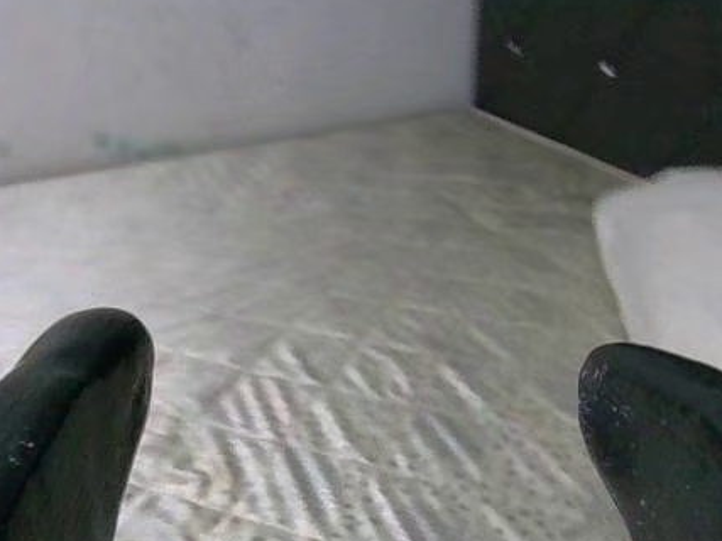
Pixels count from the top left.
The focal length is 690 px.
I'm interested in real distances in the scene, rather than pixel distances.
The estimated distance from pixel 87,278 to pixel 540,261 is 63.0 cm.
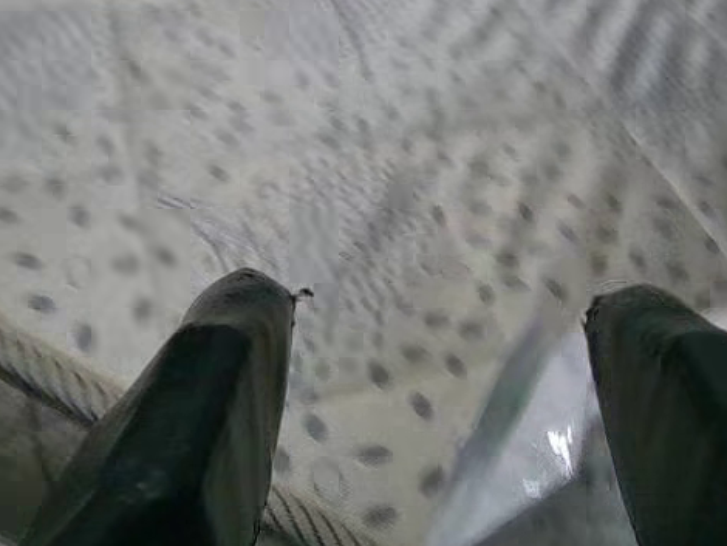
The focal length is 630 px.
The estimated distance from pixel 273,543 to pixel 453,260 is 10.2 cm.
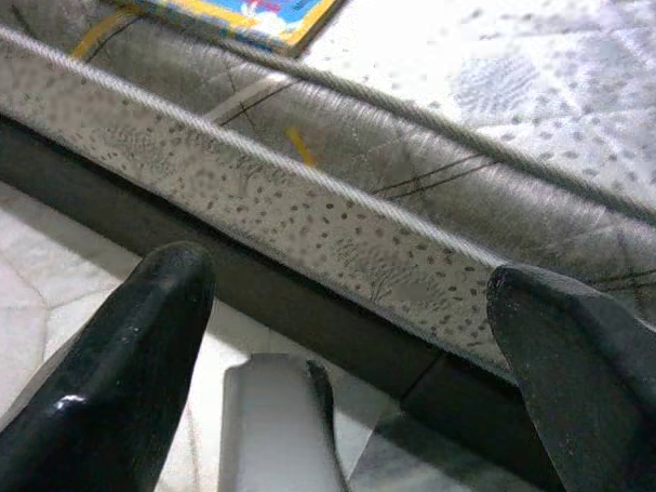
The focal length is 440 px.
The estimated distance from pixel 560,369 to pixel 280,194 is 30.9 cm.
